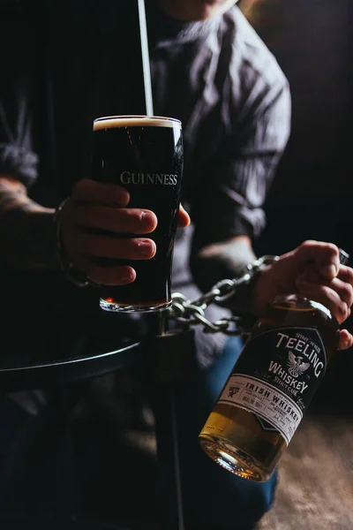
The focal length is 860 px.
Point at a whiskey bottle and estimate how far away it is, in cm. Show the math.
Location: (271, 387)
Opposite edges: (229, 470), (340, 251)
Span in pixels = sqrt((340 - 229)**2 + (470 - 251)**2) = 246 px
True span ~ 21.3 cm
Distance = focal length * true span / span in pixels = 860 * 21.3 / 246 = 74.5 cm
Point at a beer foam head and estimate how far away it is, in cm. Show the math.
Location: (135, 122)
Opposite edges: (93, 122), (180, 122)
Span in pixels = 180 - 93 = 87 px
True span ~ 7.6 cm
Distance = focal length * true span / span in pixels = 860 * 7.6 / 87 = 75.1 cm
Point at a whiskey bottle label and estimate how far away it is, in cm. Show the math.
Location: (277, 376)
Opposite edges: (252, 412), (311, 328)
Span in pixels = sqrt((311 - 252)**2 + (412 - 328)**2) = 103 px
True span ~ 8.9 cm
Distance = focal length * true span / span in pixels = 860 * 8.9 / 103 = 74.3 cm
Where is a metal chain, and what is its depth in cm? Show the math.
Location: (216, 296)
Opposite edges: (180, 323), (278, 259)
Span in pixels = sqrt((278 - 180)**2 + (323 - 259)**2) = 117 px
True span ~ 12.0 cm
Distance = focal length * true span / span in pixels = 860 * 12.0 / 117 = 88.2 cm
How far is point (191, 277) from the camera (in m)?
1.271
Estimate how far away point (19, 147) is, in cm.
118.2
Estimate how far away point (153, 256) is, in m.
0.777
